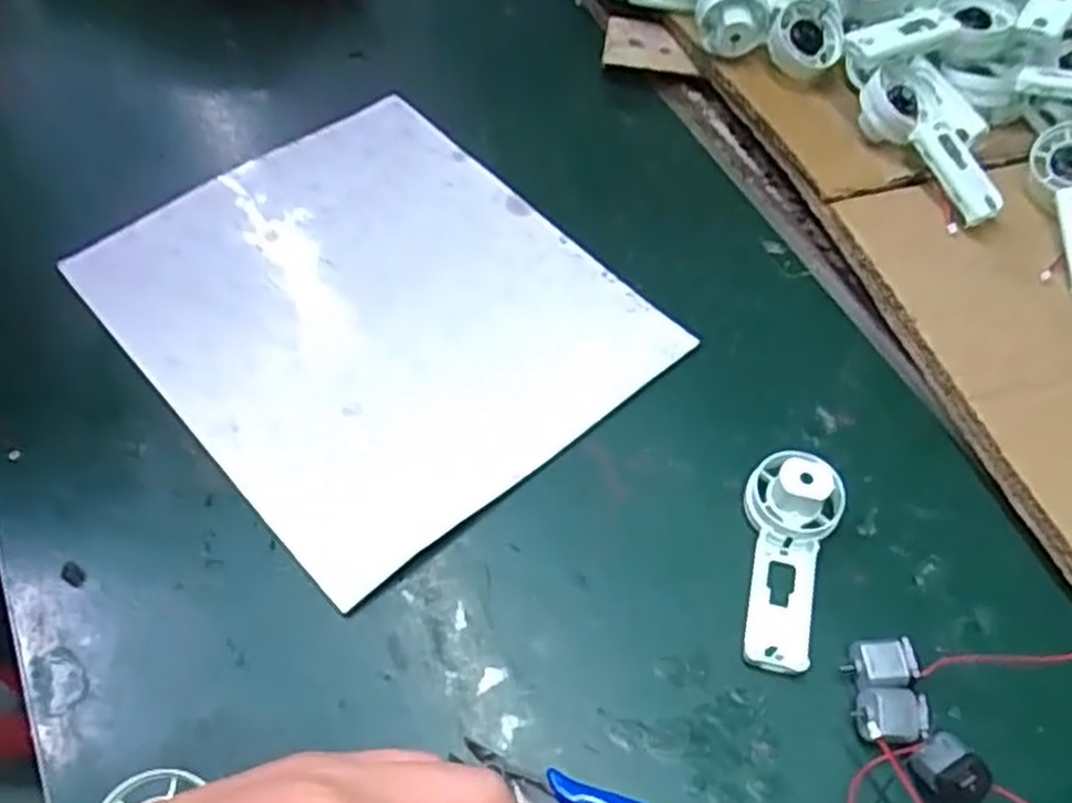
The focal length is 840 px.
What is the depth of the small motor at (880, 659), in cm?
32.6
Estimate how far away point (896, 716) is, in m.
0.308
